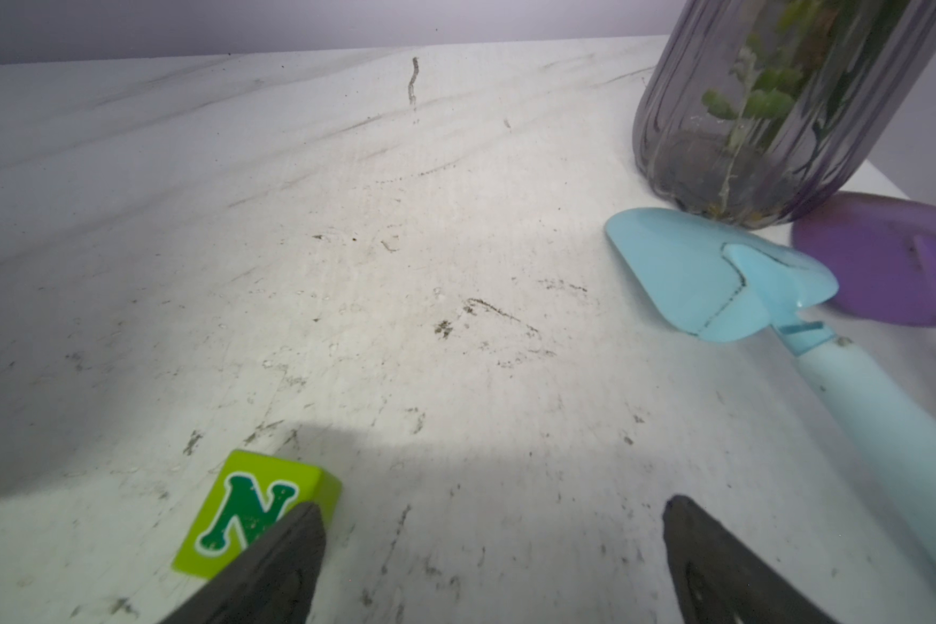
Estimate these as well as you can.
The camera's distance to the block comes out to 10.1cm.
For a straight-on approach to the block, shift the end effector 6.4cm left and 0.3cm up.
